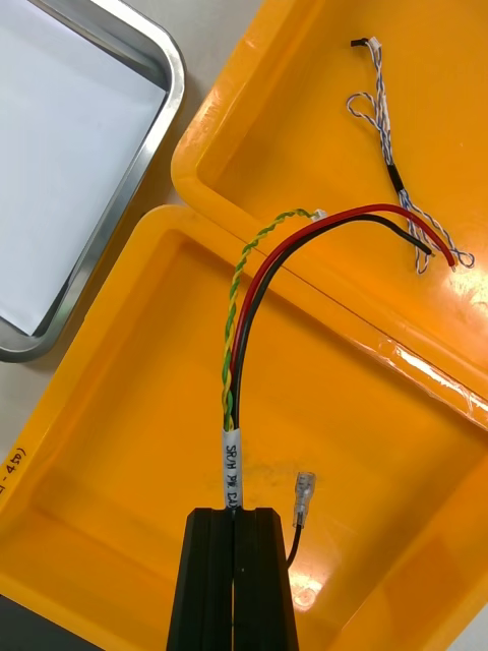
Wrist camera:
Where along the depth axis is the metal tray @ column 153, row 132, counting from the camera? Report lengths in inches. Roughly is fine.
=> around 10 in
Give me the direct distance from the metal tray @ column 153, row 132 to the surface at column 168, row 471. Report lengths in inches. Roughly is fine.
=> around 10 in
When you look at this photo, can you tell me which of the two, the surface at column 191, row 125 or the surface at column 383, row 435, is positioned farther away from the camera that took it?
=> the surface at column 383, row 435
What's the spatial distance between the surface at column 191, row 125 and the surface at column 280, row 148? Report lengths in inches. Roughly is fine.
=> around 3 in
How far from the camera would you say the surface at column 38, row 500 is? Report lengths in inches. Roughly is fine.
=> around 13 in
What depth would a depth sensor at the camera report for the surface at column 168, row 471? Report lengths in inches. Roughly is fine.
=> around 13 in
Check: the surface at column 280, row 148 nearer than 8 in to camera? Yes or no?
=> no
